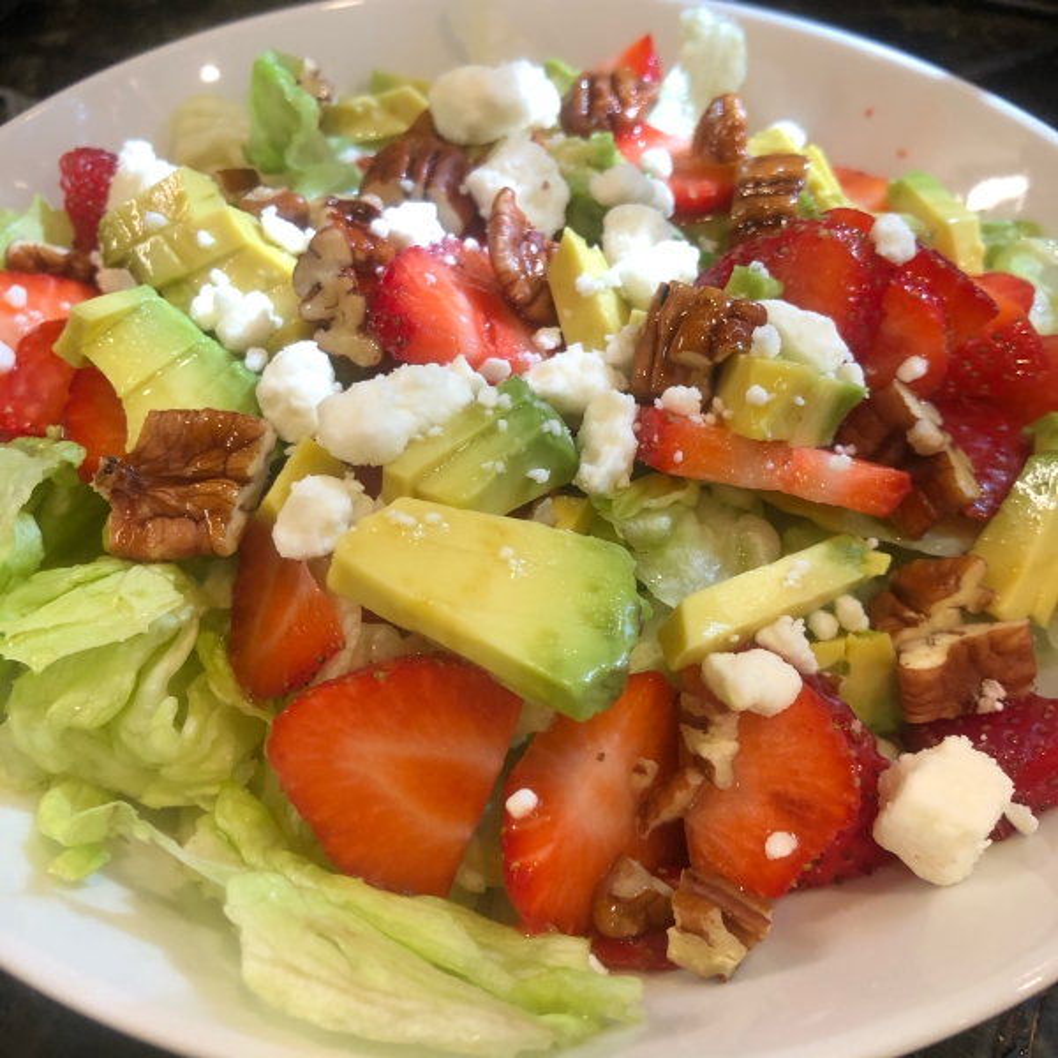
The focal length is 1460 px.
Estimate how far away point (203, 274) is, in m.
0.230
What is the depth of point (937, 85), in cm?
28.0
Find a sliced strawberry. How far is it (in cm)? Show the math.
Position in the image: (766, 464)
Opposite edges: (639, 436), (903, 496)
Size in pixels = √((903 - 639)² + (496 - 436)²) = 271 px
Real size ≈ 3.8 cm
Distance from the camera = focal length · real size / size in pixels = 1460 · 3.8 / 271 = 20.5 cm
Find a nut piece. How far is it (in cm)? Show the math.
Position in the image: (186, 484)
Opposite edges: (110, 542), (268, 424)
Size in pixels = √((268 - 110)² + (542 - 424)²) = 197 px
Real size ≈ 2.7 cm
Distance from the camera = focal length · real size / size in pixels = 1460 · 2.7 / 197 = 20.0 cm
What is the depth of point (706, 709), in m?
0.189
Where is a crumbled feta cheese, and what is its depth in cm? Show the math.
Position in the image: (390, 411)
Opposite edges: (320, 441), (464, 381)
Size in pixels = √((464 - 320)² + (441 - 381)²) = 156 px
Real size ≈ 2.1 cm
Distance from the camera = focal length · real size / size in pixels = 1460 · 2.1 / 156 = 19.7 cm
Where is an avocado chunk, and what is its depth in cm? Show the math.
Position in the image: (501, 596)
Opposite edges: (346, 536), (632, 646)
Size in pixels = √((632 - 346)² + (646 - 536)²) = 306 px
Real size ≈ 3.9 cm
Distance from the camera = focal length · real size / size in pixels = 1460 · 3.9 / 306 = 18.6 cm
